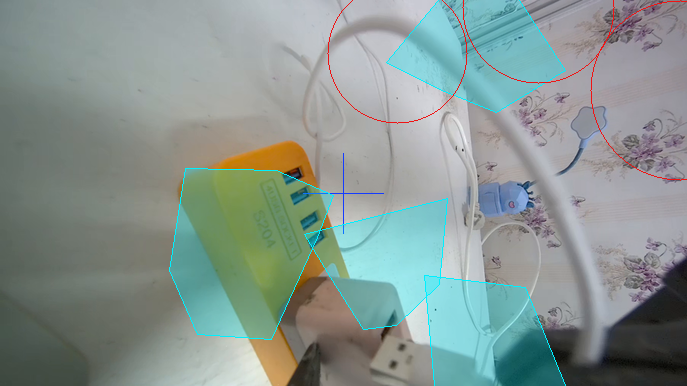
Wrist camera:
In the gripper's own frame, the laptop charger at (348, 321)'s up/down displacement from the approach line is two centimetres up.
